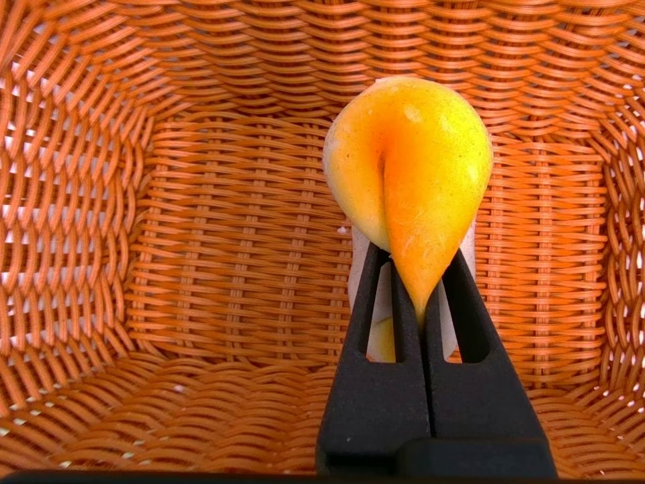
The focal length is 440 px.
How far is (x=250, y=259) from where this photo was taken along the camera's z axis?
0.719 feet

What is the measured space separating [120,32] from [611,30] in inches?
7.71

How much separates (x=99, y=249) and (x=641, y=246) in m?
0.251

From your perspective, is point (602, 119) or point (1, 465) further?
point (602, 119)

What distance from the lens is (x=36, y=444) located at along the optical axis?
0.512 ft

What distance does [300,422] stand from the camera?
17.1 cm

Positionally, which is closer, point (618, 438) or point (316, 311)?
point (618, 438)

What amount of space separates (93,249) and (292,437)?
0.411 ft

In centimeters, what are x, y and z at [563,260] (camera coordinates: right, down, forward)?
(11.8, 0.9, 20.3)

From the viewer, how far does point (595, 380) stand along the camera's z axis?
0.194 m

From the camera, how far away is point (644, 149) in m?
0.187

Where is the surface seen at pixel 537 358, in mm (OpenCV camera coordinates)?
(103, 56, 197)

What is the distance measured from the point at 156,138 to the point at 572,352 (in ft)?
0.765

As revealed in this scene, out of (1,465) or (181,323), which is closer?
(1,465)

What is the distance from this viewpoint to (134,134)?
0.743 feet

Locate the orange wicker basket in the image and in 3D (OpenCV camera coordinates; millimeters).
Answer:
(70, 222), at (-107, -8, 198)

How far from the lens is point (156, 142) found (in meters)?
0.233

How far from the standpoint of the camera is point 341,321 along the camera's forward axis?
0.209 m
